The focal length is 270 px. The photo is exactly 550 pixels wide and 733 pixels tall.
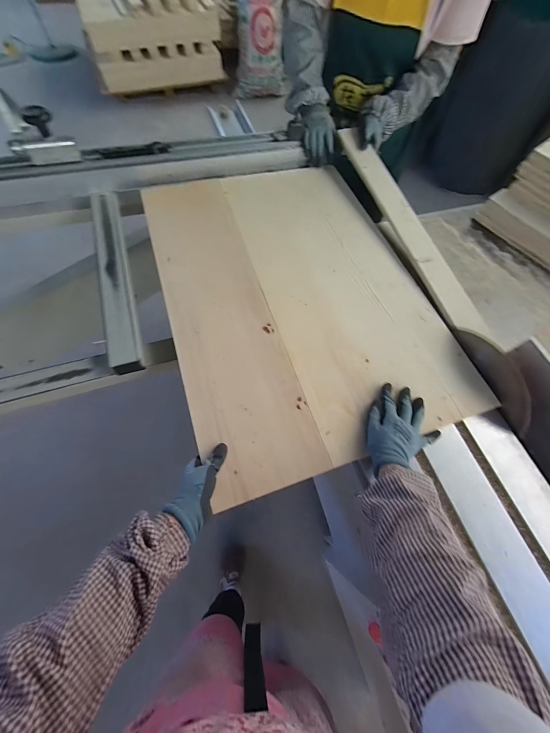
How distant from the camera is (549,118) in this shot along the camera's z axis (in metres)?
1.573

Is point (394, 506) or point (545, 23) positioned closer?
point (394, 506)

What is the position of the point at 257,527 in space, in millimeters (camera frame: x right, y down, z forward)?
(-69, 644, 1094)

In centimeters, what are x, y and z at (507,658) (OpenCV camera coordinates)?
(18.2, 22.9, 21.4)

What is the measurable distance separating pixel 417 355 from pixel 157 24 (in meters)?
2.727

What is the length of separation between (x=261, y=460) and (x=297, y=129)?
0.874 m

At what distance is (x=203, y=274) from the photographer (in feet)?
2.056

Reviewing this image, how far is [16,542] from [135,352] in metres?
1.386

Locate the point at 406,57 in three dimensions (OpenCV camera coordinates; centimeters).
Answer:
(33.7, -79.3, 70.1)

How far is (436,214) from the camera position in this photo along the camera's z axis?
0.796 m

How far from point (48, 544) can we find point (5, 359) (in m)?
0.984

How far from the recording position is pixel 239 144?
0.766m

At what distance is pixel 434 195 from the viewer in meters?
2.037

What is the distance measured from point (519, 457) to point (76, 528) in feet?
5.994

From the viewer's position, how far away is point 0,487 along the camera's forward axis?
116.8 cm

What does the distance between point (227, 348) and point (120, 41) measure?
2.599 m

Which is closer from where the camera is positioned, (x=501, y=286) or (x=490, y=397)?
(x=490, y=397)

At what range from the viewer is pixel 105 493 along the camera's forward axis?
1467 millimetres

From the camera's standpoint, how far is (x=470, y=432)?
0.534 meters

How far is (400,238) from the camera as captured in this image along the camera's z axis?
682 mm

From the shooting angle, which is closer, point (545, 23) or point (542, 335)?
point (542, 335)

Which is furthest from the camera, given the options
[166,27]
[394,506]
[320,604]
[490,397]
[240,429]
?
[166,27]

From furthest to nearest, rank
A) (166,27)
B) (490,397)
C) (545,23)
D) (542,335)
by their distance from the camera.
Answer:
1. (166,27)
2. (545,23)
3. (542,335)
4. (490,397)
